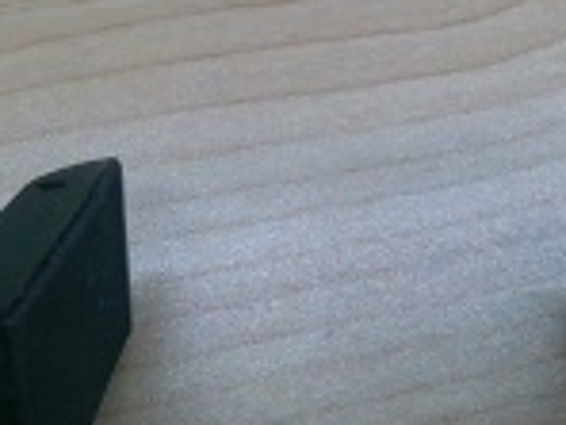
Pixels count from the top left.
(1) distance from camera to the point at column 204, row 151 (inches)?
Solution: around 4.8 inches
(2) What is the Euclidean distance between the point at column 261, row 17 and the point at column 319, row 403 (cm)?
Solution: around 6.2 centimetres
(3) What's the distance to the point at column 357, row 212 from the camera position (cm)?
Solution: around 11.7 centimetres
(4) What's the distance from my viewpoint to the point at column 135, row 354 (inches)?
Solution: around 4.3 inches
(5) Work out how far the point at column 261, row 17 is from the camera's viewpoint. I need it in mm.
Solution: around 133 millimetres
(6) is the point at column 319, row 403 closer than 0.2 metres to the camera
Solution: yes
